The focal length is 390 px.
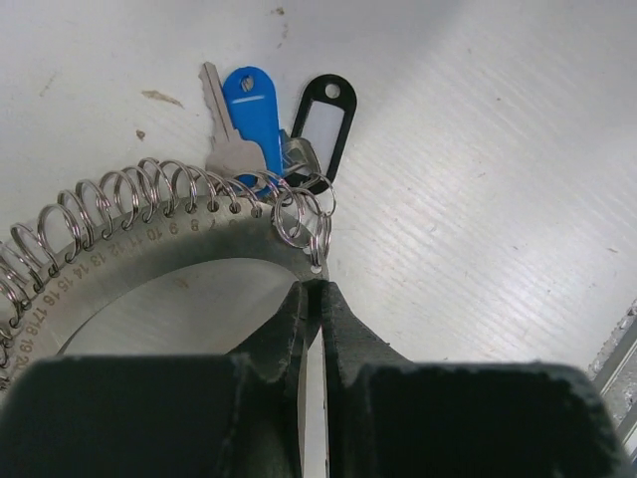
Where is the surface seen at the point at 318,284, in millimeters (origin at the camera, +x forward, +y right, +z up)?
(145, 0, -15)

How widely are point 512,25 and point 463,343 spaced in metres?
0.141

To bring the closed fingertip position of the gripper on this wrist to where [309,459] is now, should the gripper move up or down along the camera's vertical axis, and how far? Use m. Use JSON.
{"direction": "down", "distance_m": 0.081}

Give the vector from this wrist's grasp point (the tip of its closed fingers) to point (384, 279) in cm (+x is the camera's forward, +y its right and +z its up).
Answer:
(2.1, 2.9, 0.2)

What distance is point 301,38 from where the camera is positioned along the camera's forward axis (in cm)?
15.4

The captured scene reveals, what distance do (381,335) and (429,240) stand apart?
4.7 centimetres

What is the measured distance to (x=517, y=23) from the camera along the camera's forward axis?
0.543 feet

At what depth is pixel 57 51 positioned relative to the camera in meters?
0.142

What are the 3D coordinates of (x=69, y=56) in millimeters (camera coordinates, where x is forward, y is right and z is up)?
(142, -92, 69)

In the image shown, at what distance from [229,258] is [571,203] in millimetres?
157

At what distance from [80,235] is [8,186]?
0.108 ft

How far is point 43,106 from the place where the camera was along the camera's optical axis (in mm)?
143

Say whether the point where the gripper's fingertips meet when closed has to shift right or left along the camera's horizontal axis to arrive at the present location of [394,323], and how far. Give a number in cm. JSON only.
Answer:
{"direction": "right", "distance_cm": 3.4}

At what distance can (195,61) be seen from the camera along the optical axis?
5.86 inches

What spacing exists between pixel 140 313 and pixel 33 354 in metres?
0.039

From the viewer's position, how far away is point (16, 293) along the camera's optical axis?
143mm

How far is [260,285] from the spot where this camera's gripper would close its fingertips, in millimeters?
28

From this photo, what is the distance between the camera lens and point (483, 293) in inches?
7.03

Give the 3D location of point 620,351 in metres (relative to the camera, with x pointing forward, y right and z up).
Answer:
(0.196, 0.153, -0.055)

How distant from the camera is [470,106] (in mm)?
167

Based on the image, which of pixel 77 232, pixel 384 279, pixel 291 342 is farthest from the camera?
pixel 384 279

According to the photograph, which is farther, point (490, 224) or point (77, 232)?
point (490, 224)

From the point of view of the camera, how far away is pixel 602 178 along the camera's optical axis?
180mm

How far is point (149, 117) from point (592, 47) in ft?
0.631

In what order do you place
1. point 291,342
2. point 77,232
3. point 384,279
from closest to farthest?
point 291,342 → point 77,232 → point 384,279

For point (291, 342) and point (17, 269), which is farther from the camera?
point (17, 269)
